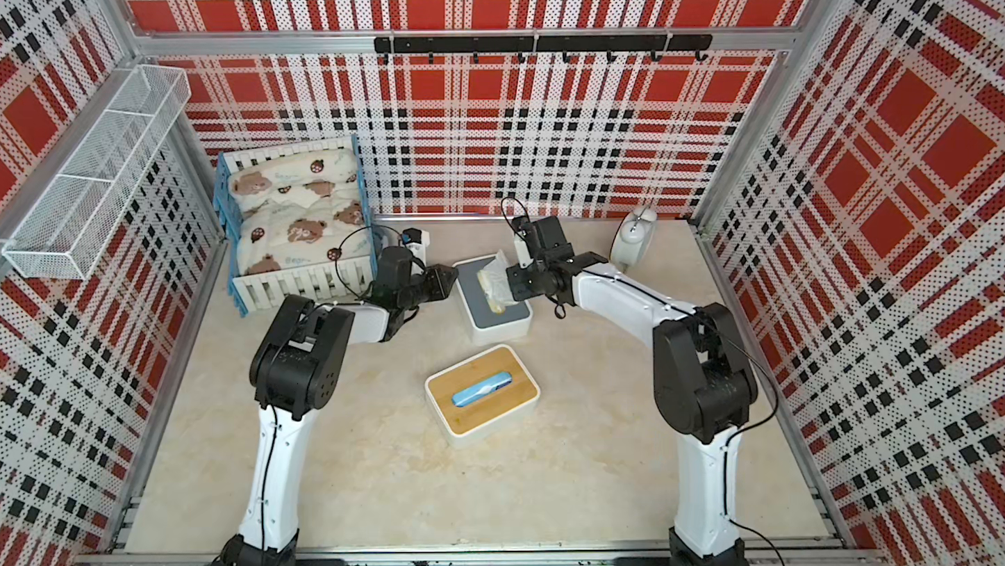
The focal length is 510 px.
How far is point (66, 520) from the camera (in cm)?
76.5
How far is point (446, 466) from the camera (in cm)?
87.1
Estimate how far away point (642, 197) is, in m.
1.235
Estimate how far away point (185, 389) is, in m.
0.962
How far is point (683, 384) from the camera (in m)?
0.545
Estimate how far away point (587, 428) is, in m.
0.912
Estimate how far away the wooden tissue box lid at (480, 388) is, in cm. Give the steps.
Real span ≈ 17.6 cm
Edges: (436, 409), (524, 367)
Apparent span = √((524 - 436)² + (409 - 367)²) = 98 px
Distance from the camera = focal length × real span / apparent span = 510 × 17.6 / 98 = 91.6 cm
